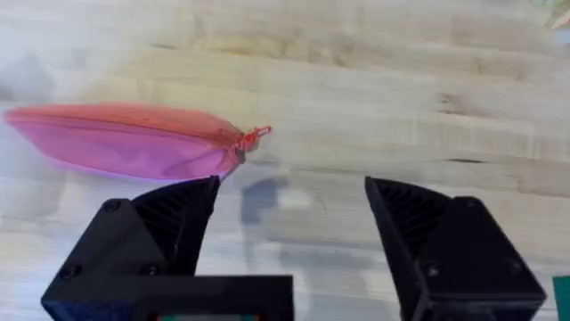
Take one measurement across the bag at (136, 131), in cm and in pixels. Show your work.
True size ≈ 8.7 cm
Edge pixels: (131, 176), (139, 105)
Size in pixels = √((139 − 131)² + (176 − 105)²) = 71 px
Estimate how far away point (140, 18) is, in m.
0.413
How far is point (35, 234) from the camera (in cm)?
38.9
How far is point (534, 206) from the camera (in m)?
0.411
